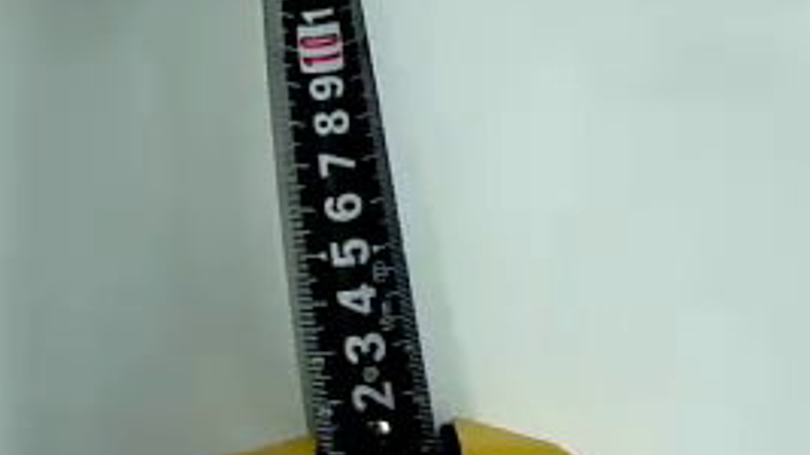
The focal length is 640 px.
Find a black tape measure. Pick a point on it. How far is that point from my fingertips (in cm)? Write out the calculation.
Where the fingertips would meet: at (416, 427), depth ≈ 12.5 cm
Black tape measure: at (362, 362), depth ≈ 12.1 cm
Forward = object depth - fingertip depth = 12.1 - 12.5 = -0.4 cm
Right of the fingertips ≈ -1.1 cm
Down from the fingertips ≈ -1.7 cm
Distance = √(forward² + right² + down²) = √((-0.4)² + (-1.1)² + (-1.7)²) = 2.1 cm
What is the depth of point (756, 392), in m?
0.121
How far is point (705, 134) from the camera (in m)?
0.146
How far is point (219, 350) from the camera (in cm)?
13.6
